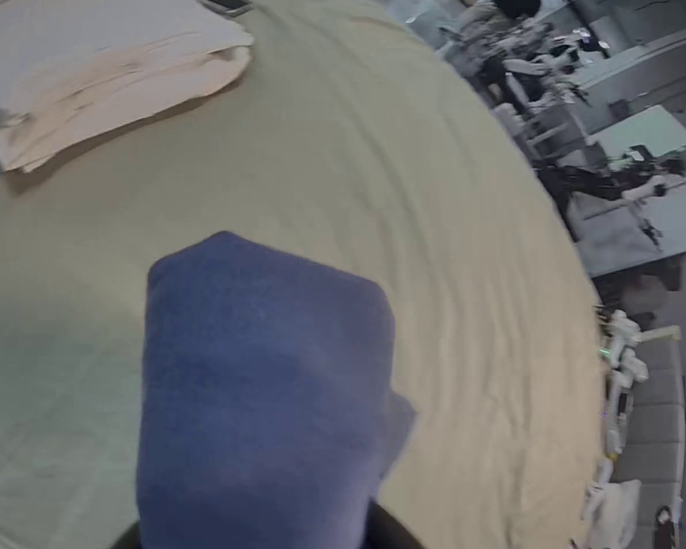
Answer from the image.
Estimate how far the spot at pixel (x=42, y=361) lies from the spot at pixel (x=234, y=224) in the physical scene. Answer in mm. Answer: 158
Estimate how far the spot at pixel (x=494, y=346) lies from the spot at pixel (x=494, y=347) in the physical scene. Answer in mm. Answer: 2
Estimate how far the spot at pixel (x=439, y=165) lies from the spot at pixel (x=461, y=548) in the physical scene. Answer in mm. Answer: 494
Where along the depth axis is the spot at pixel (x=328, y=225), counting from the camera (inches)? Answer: 11.0
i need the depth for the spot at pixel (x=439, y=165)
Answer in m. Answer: 0.458
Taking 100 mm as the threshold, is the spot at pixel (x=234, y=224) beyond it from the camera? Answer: Yes
